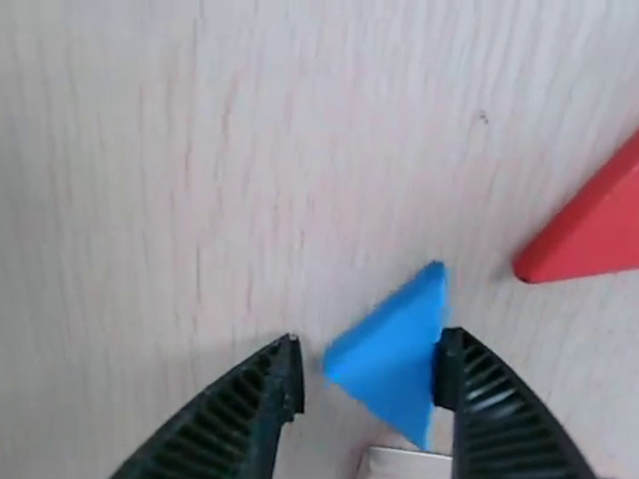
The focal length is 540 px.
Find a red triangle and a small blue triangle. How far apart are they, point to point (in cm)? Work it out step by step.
Red triangle: at (637, 216), depth ≈ 10.4 cm
Small blue triangle: at (387, 350), depth ≈ 11.7 cm
Difference across the image ≈ 5.4 cm
Depth difference = 11.7 - 10.4 = 1.3 cm
Total distance = sqrt(difference across the image^2 + depth difference^2) = sqrt(5.4^2 + 1.3^2) = 5.6 cm
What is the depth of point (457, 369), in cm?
10.8
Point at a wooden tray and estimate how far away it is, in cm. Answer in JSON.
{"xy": [416, 476], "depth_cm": 13.6}
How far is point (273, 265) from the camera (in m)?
0.114
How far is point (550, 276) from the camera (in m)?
0.110
